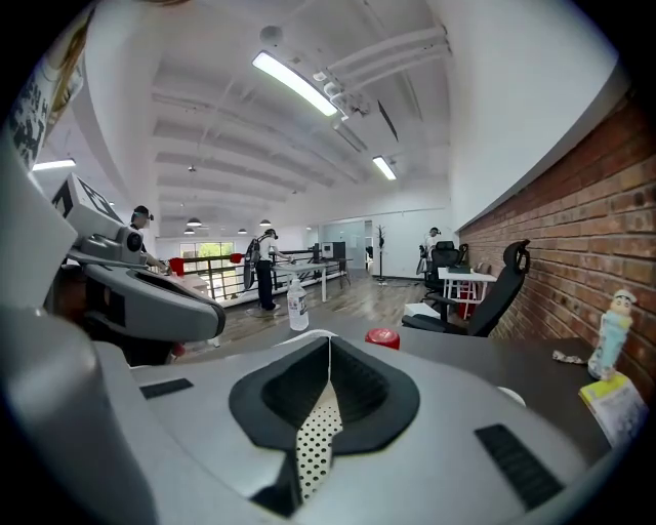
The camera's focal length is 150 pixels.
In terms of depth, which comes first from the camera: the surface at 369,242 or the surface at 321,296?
The surface at 321,296

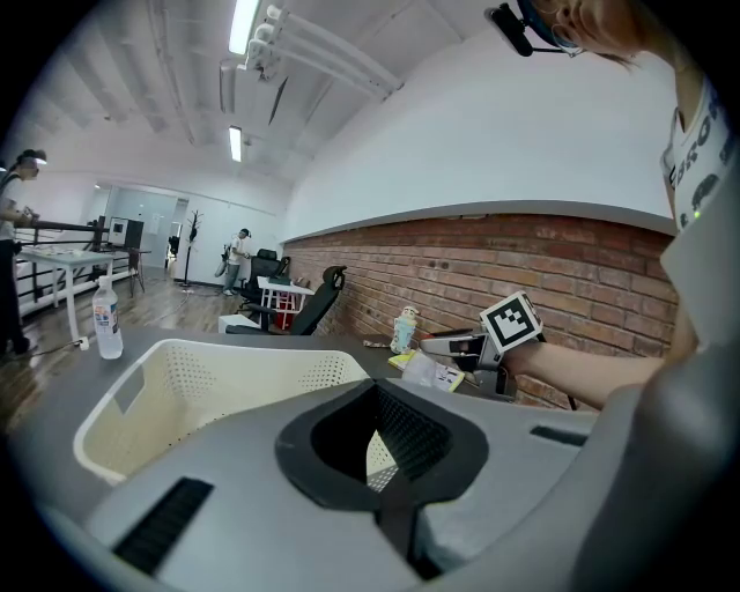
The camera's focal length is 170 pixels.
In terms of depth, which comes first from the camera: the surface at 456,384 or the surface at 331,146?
The surface at 456,384

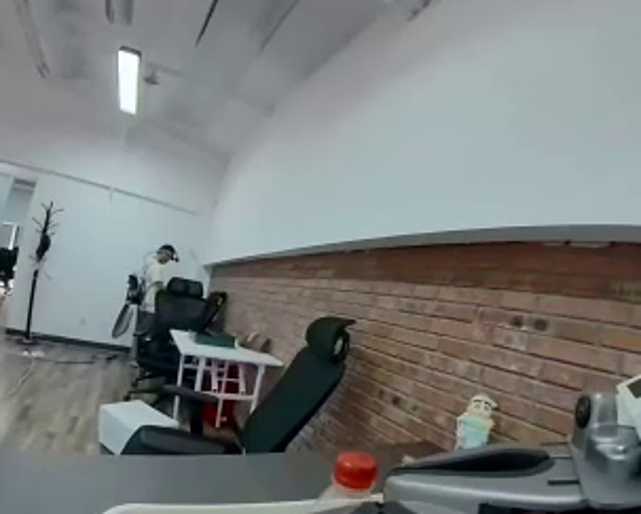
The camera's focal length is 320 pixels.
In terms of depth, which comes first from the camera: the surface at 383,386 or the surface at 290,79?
The surface at 383,386

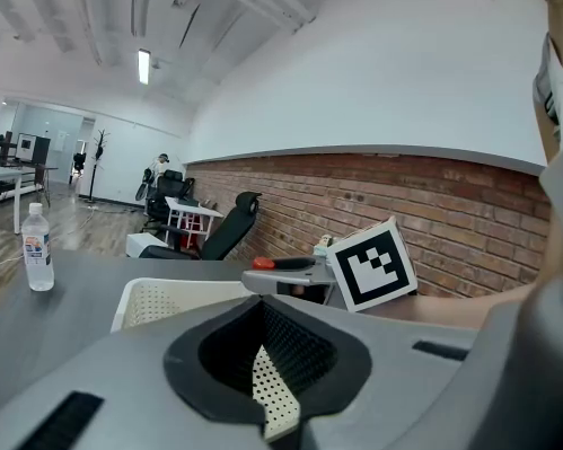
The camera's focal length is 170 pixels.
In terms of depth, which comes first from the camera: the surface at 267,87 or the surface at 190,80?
The surface at 267,87

